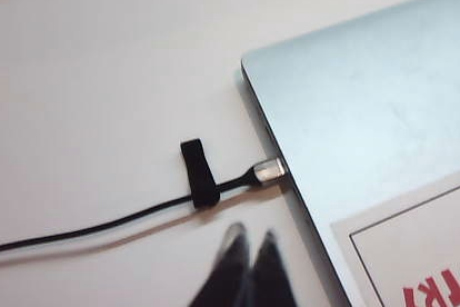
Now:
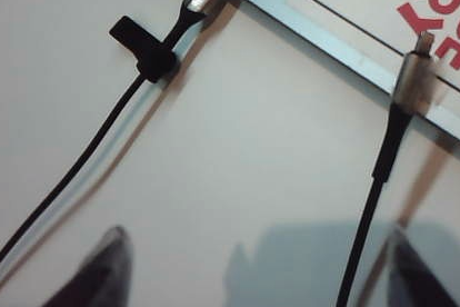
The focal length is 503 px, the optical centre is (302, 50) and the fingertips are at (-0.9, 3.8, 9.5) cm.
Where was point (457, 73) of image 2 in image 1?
out of view
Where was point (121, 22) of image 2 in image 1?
[193, 142]
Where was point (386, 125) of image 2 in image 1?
out of view
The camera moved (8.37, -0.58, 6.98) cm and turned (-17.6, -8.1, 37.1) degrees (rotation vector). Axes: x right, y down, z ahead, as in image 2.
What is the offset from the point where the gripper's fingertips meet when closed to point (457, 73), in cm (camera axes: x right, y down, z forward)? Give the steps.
Match in image 1: out of view, so can't triangulate
Estimated depth ≈ 16.5 cm
Right of the camera = (x − centre x) × depth ÷ focal length = (457 − 302) × 16.5 ÷ 503 = 5.1 cm
Down from the camera = (y − centre y) × depth ÷ focal length = (73 − 50) × 16.5 ÷ 503 = 0.8 cm
Offset = (right, down, depth) − fingertips = (5.1, 0.8, 16.5) − (-0.9, 3.8, 9.5) = (6.0, -3.0, 7.0) cm
If I closed now, would that point be between the fingertips? no
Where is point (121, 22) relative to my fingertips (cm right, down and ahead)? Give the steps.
Match in image 1: (193, 142)
Lens distortion: small
Without the rotation = (193, 142) rotated by (17.6, 8.1, -37.1) degrees = (290, 20)
Parallax in x = 290 − 121 = 169 px
Pixels from centre = 290 − 302 = -12 px
Depth = (focal length × move right − pixels from centre × move ahead) ÷ parallax = (503 × 8.37 − (-12) × 6.98) ÷ 169 = (4210.11 − (-83.76)) ÷ 169 = 4293.87 ÷ 169 = 25.4 cm
Right of the camera = (x − centre x) × depth ÷ focal length = (121 − 302) × 25.4 ÷ 503 = -9.1 cm
Down from the camera = (y − centre y) × depth ÷ focal length = (22 − 50) × 25.4 ÷ 503 = -1.4 cm
Offset = (right, down, depth) − fingertips = (-9.1, -1.4, 25.4) − (-0.9, 3.8, 9.5) = (-8.2, -5.2, 15.9) cm
If I closed now, would that point be between the fingertips? no
